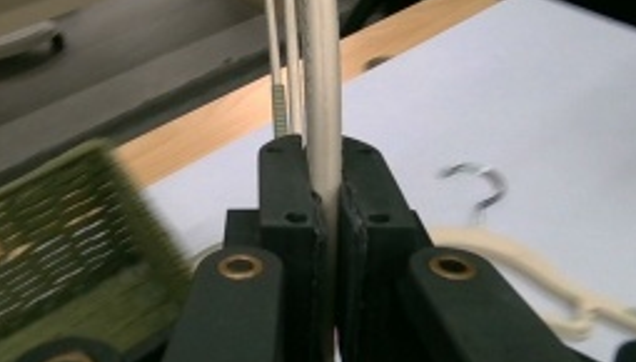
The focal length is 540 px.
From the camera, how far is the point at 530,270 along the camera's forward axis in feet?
1.395

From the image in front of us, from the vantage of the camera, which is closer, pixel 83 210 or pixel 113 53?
pixel 83 210

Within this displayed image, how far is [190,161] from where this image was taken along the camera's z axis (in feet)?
1.783

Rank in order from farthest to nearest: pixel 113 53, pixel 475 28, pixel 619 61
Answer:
pixel 113 53
pixel 475 28
pixel 619 61

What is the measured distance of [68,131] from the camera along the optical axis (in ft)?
4.887

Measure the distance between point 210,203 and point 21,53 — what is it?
1.692m

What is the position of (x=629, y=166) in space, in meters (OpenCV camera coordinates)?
(0.274, -0.014, 0.508)

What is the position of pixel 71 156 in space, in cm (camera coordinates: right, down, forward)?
(-16.3, -1.6, 34.1)

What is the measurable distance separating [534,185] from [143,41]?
1.648 meters

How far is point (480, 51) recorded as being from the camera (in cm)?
64.7

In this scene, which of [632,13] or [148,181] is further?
[632,13]

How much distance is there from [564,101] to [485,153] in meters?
0.123

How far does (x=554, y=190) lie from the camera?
0.488 meters

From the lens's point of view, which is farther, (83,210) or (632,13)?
(632,13)

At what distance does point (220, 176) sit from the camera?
502 millimetres

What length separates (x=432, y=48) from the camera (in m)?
0.652

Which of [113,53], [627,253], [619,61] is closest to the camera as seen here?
[627,253]

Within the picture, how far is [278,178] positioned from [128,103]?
1612mm

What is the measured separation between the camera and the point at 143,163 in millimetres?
538

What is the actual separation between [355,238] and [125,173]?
277 mm

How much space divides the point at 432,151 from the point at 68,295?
0.343 meters

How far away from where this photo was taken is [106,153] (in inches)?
13.79

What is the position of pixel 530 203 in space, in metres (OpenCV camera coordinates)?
(0.176, 0.018, 0.477)
